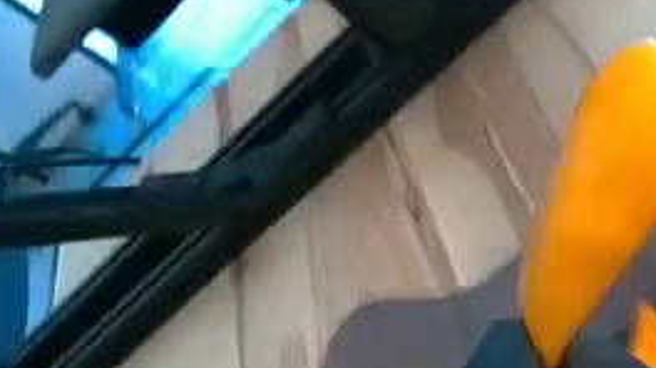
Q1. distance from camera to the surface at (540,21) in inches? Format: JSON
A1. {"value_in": 15.1}

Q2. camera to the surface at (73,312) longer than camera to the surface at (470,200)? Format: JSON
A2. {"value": true}

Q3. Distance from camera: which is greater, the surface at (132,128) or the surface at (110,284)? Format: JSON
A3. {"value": "surface at (132,128)"}

